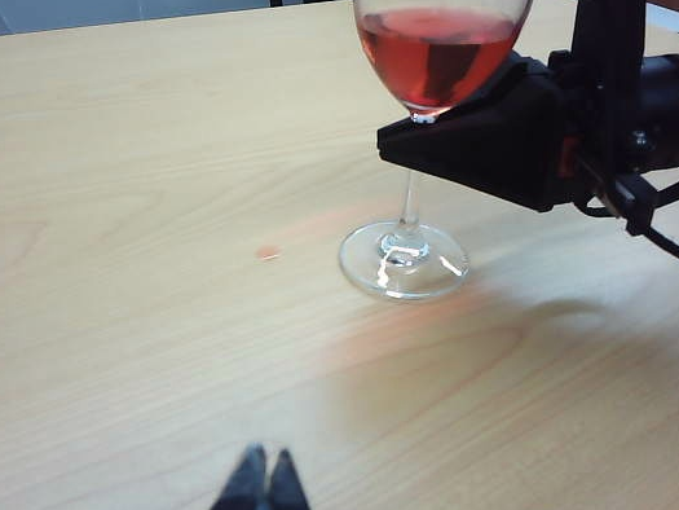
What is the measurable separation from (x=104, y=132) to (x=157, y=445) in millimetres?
300

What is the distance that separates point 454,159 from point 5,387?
0.231 m

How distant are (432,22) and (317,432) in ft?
0.566

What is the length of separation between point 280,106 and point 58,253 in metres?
0.250

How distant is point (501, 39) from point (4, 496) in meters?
0.258

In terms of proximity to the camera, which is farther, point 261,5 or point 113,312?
point 261,5

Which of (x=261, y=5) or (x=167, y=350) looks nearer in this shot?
(x=167, y=350)

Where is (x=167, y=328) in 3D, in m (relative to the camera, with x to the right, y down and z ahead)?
(-0.085, 0.036, 0.291)

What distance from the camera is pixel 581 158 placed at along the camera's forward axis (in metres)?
0.271

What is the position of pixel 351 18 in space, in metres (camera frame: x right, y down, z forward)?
(0.015, -0.300, 0.739)

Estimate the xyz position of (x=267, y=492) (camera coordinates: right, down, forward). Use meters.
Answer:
(-0.027, 0.089, 0.223)

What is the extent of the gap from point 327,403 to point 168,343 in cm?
8.3

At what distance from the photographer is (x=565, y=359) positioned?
291 mm

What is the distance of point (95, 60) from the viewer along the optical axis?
57.8 cm

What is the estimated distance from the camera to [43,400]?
0.253 meters

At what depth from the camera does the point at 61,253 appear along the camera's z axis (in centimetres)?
33.3

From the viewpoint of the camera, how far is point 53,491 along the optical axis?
22.1 cm

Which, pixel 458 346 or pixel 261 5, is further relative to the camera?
pixel 261 5

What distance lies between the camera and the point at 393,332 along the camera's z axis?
0.299 meters

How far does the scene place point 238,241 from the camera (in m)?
0.352

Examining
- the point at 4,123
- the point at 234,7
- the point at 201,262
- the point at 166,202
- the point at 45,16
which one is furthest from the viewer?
the point at 234,7

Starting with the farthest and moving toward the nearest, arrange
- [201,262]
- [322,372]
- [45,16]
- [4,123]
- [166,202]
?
[45,16] > [4,123] > [166,202] > [201,262] > [322,372]

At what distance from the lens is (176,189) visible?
395mm
